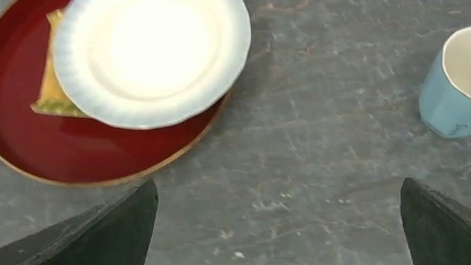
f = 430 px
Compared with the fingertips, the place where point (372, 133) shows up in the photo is higher.
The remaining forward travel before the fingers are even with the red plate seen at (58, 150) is 20.7 cm.
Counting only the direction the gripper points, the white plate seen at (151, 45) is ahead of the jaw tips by 30.1 cm.
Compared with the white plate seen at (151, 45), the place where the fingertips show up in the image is lower.
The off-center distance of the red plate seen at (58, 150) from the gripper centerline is 24.2 cm left.
